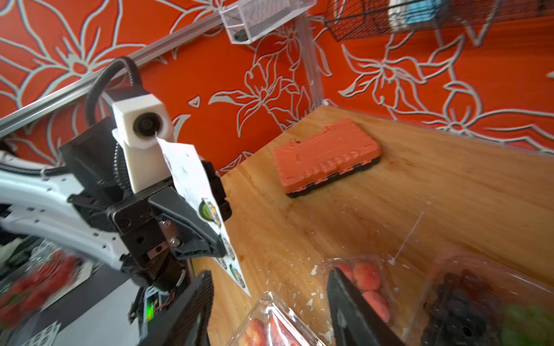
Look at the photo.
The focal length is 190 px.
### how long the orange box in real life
26.3 centimeters

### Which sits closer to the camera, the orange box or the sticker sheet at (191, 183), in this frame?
the sticker sheet

